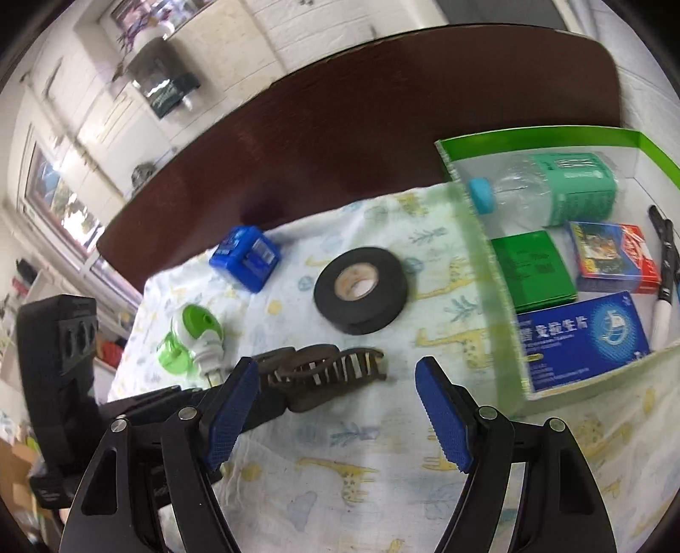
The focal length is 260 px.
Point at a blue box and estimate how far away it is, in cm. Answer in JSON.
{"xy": [246, 257], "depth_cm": 25.3}
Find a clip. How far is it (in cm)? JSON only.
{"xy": [327, 370], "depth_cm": 15.3}
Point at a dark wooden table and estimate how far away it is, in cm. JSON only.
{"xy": [361, 126], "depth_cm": 19.4}
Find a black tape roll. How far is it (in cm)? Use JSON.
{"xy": [361, 289], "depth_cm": 19.6}
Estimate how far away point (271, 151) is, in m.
0.218
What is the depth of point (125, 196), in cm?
80.1
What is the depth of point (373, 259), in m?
0.208
